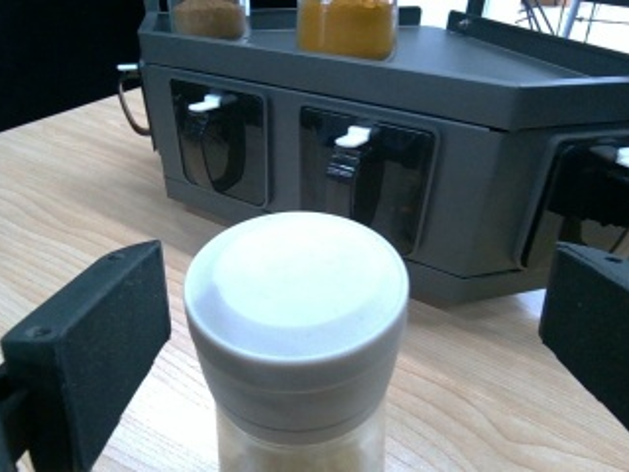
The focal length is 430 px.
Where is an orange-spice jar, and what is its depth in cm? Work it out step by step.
Position in the image: (343, 26)
Edge pixels: (297, 29), (396, 29)
Span in the image = 396 - 297 = 99 px
Actual span: about 6.0 cm
Depth = focal length * actual span / span in the image = 430 * 6.0 / 99 = 26.1 cm
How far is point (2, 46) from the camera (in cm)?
109.1
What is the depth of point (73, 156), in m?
0.47
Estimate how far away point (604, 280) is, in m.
0.08
